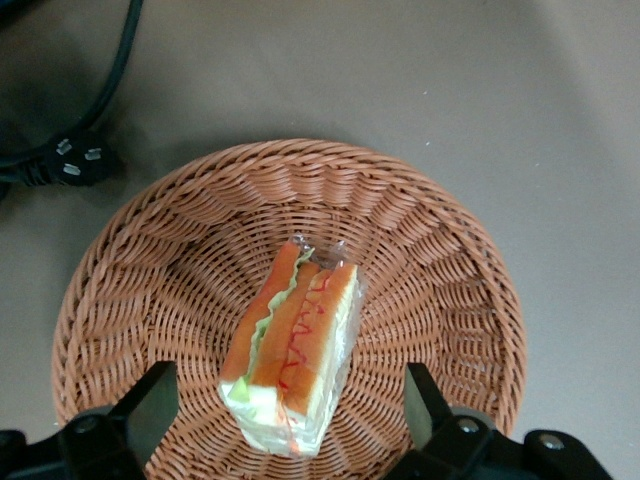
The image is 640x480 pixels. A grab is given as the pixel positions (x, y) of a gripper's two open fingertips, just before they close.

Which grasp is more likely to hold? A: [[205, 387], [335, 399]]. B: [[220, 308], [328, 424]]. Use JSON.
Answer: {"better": "A", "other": "slips"}

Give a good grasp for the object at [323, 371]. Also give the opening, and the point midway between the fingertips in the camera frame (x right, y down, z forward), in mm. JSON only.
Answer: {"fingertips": [[201, 356], [341, 395]], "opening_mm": 69, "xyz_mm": [-24, 62, 183]}

